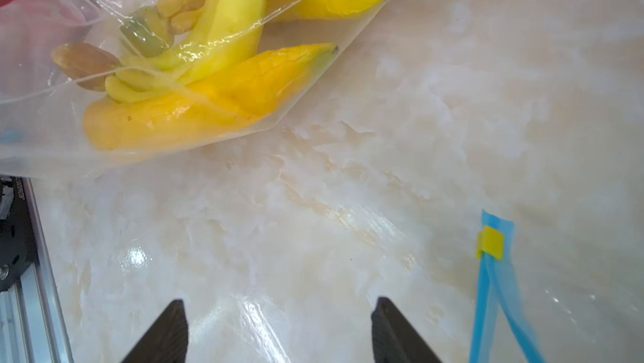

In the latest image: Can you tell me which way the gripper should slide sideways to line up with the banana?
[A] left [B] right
A
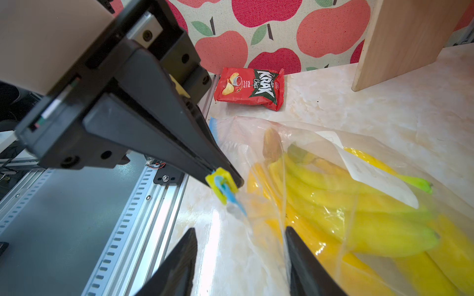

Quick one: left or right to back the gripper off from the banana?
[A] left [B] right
A
